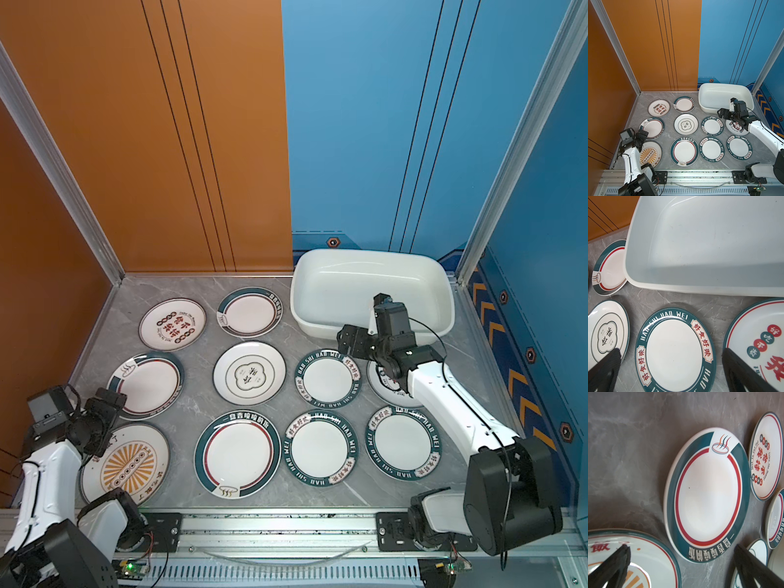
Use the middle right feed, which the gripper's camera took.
Input: As viewed from the wrist camera, by how much is the plastic bin seen at (721, 247) above or below the gripper's line?
a) down: 6 cm
b) up: 6 cm
Output: b)
Input: how much do we shift the wrist sideways to center the fingers on the plastic bin seen at (721, 247)
a) left: 12 cm
b) right: 12 cm
Output: b)
Input: Looking down from my wrist, is the HAO WEI plate seen at (675, 349) off to my left?
a) Yes
b) No
Output: b)
Input: Tell me how much farther the gripper must advance to line up with the plastic bin seen at (721, 247).
a) 180 cm
b) 44 cm
c) 89 cm
d) 22 cm
Output: d)
Input: How far must the end effector move forward until its tips are level with the HAO WEI plate seen at (675, 349)?
a) 10 cm
b) 16 cm
c) 6 cm
Output: a)
